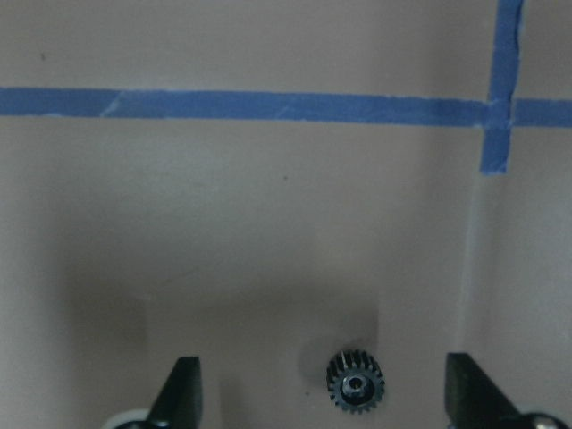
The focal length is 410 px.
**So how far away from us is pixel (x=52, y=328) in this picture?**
16.6 cm

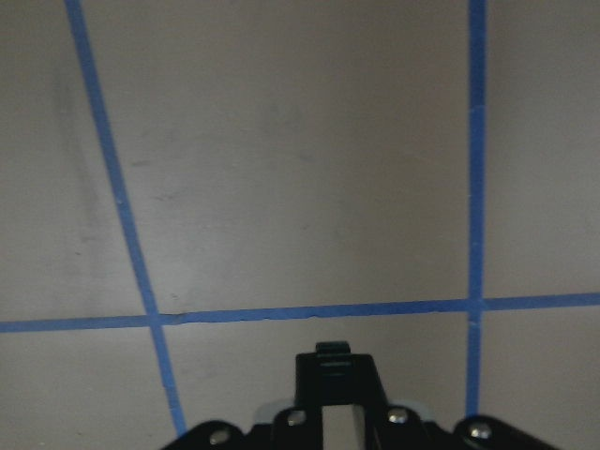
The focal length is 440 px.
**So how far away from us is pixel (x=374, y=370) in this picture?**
14.6 cm

